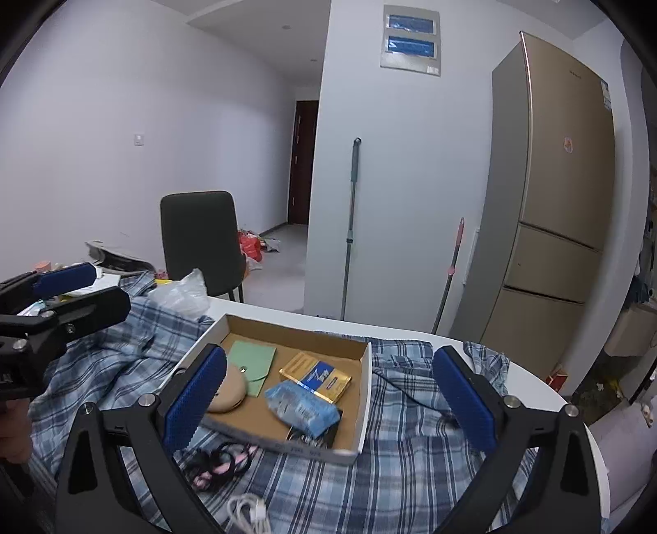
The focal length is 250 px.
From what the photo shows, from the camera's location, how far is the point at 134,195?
1.354 meters

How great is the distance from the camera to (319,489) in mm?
190

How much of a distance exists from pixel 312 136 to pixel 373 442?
4.148m

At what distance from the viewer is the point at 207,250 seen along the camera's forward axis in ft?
3.429

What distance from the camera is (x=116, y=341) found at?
29.4 cm

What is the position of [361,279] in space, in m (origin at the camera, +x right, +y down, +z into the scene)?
(0.198, 0.031, 1.468)

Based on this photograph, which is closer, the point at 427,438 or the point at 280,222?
the point at 427,438

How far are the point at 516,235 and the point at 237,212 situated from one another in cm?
276.4

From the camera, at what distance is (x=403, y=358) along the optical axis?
0.393 metres

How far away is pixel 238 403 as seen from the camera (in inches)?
10.75

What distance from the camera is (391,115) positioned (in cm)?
109.4

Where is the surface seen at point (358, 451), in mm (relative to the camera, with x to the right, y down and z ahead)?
(31, 174, 203)

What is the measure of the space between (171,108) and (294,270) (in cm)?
196.8

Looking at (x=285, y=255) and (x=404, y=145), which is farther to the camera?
(x=285, y=255)

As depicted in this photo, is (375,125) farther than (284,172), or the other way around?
(284,172)

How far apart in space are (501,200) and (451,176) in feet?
1.096

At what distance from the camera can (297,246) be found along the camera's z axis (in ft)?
10.784

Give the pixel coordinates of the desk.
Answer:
(534, 382)
